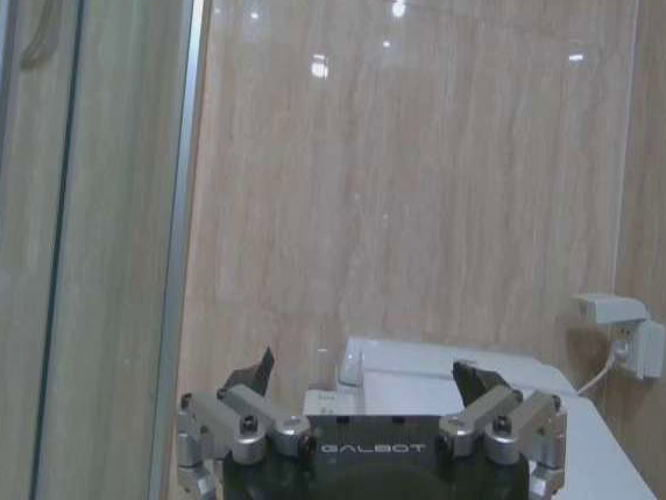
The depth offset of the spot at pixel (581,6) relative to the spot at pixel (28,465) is 37.4 centimeters.
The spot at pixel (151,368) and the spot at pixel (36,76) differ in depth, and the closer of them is the spot at pixel (36,76).
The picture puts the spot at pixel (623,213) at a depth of 87.5 centimeters.
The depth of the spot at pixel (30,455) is 55.2 centimeters.
